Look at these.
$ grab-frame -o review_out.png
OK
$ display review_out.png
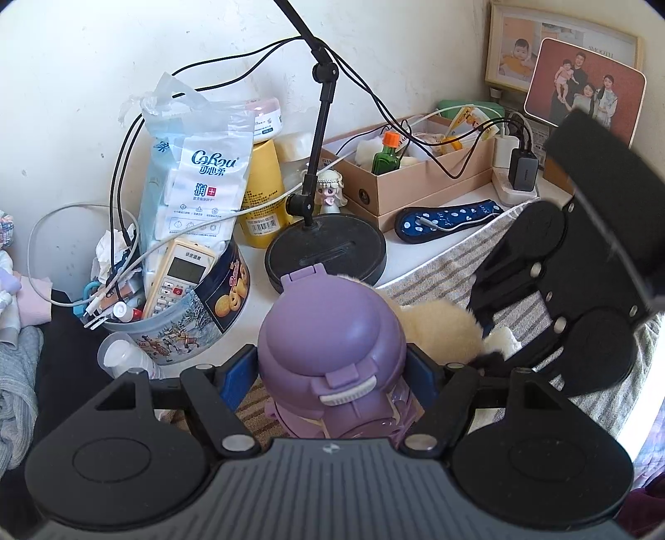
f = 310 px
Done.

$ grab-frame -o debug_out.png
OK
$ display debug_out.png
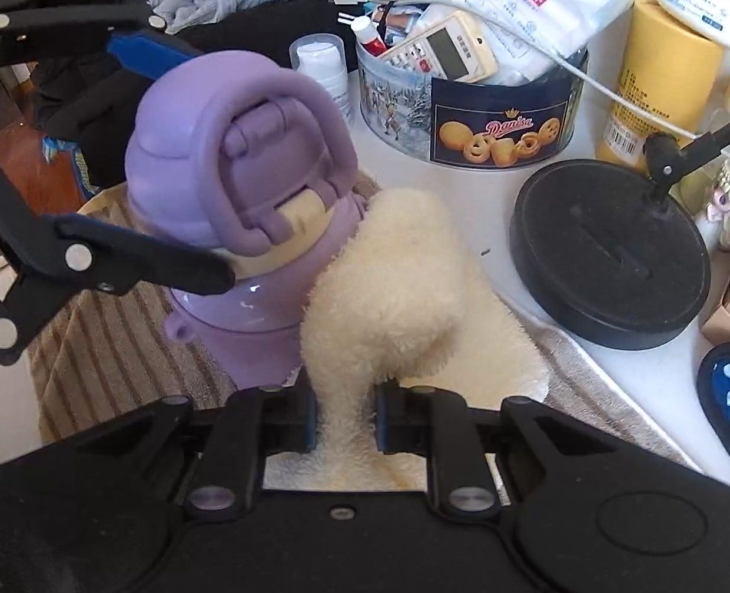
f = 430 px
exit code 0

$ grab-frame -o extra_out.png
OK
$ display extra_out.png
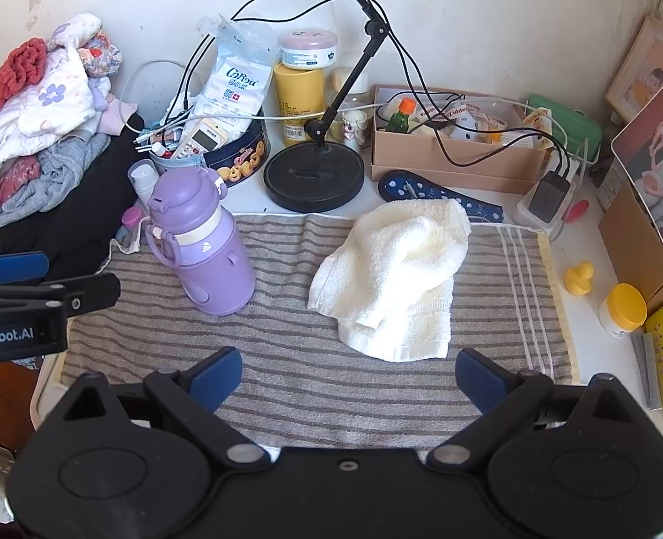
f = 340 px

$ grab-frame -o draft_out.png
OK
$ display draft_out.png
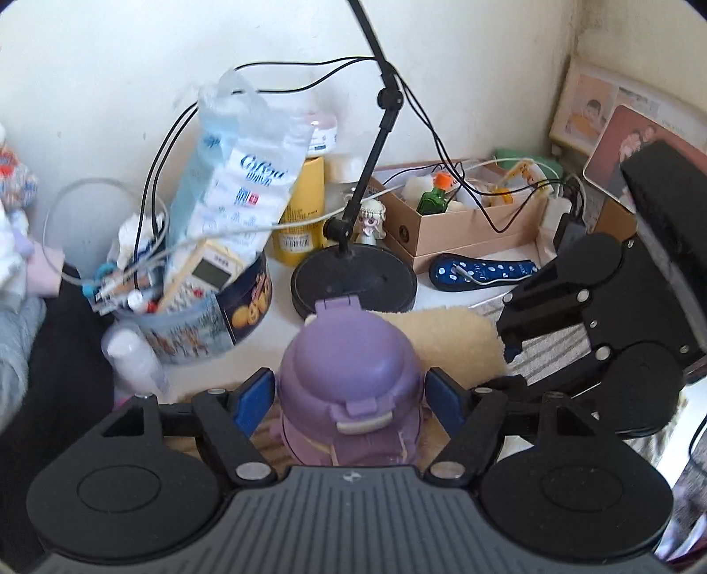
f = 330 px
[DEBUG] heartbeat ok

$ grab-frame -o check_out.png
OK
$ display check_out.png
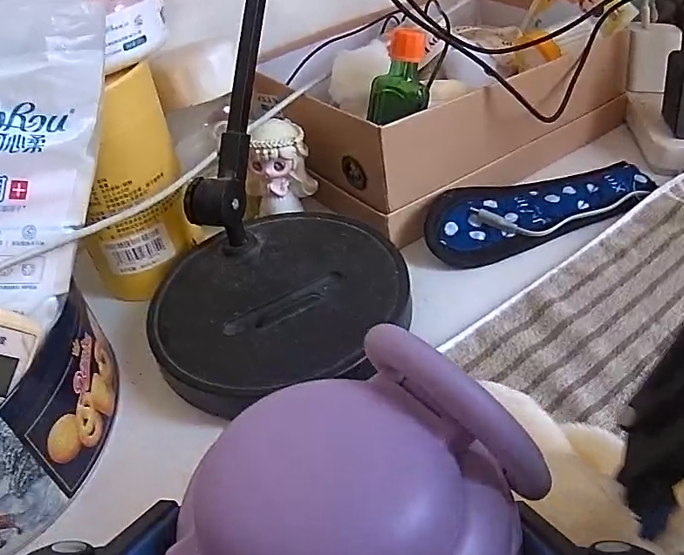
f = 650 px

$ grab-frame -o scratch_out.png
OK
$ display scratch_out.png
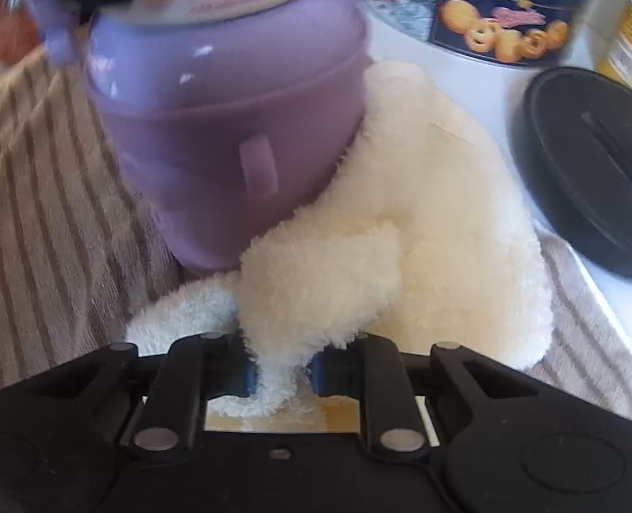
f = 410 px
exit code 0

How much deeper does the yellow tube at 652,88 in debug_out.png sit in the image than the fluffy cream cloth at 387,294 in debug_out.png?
Estimated 14.8 cm.
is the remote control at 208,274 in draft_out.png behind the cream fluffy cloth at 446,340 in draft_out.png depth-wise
Yes.
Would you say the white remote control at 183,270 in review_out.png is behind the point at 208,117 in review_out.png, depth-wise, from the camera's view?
Yes.
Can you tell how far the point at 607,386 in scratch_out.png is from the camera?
About 16.5 cm from the camera.
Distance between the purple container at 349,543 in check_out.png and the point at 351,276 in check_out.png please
They're about 30.2 cm apart.
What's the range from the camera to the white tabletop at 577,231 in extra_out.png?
Its depth is about 47.9 cm.
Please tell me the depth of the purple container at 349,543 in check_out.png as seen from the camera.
Roughly 9.7 cm from the viewpoint.
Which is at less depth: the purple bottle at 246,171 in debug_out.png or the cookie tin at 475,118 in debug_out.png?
The purple bottle, I think.
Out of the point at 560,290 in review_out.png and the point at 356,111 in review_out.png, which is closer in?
Should be the point at 560,290 in review_out.png.
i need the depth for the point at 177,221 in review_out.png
The point at 177,221 in review_out.png sits about 29.0 cm away.
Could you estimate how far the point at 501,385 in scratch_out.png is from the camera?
Somewhere near 7.6 cm.
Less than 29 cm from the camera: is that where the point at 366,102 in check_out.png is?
No.
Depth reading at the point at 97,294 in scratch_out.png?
The camera is 18.1 cm from the point at 97,294 in scratch_out.png.
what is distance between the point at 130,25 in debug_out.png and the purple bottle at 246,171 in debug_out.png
That's roughly 8.4 cm.
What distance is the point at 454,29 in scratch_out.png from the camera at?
The camera is 26.1 cm from the point at 454,29 in scratch_out.png.
